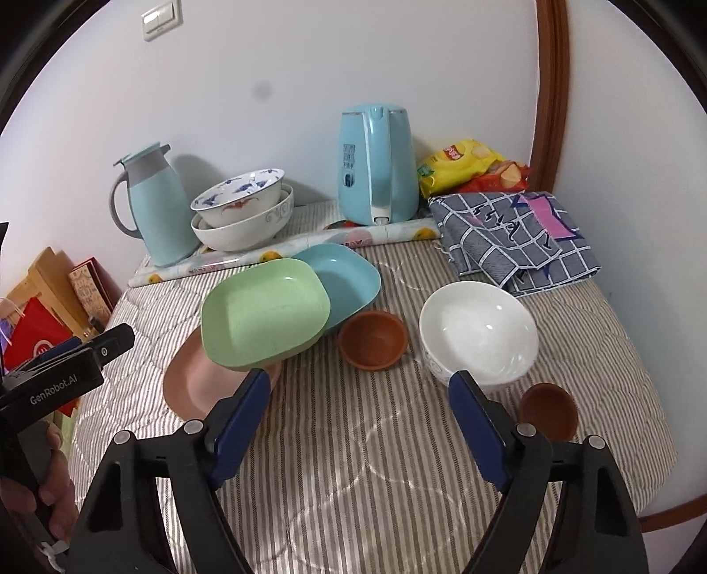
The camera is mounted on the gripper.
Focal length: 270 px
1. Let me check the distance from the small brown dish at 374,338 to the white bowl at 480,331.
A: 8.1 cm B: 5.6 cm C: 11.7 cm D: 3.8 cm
C
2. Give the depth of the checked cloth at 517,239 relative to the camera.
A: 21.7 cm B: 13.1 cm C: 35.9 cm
C
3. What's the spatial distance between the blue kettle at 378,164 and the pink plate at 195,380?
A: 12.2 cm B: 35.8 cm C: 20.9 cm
B
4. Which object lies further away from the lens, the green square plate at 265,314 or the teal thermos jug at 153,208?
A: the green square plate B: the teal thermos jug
B
